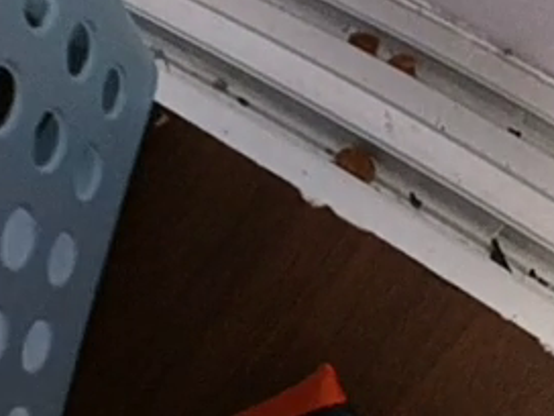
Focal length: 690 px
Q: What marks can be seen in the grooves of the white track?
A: Dark specks and bits of dirt
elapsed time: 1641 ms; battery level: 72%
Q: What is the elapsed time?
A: The elapsed time is 1641 ms.
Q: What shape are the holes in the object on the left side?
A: The holes are oval.
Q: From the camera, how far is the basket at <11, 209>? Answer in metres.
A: The estimated depth of the basket at <11, 209> from the camera is 0.089 m.
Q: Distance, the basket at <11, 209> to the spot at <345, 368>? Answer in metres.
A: A straight line from the basket at <11, 209> to the spot at <345, 368> would be 0.062 m long.
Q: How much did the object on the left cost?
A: I can't tell its price from the photo.
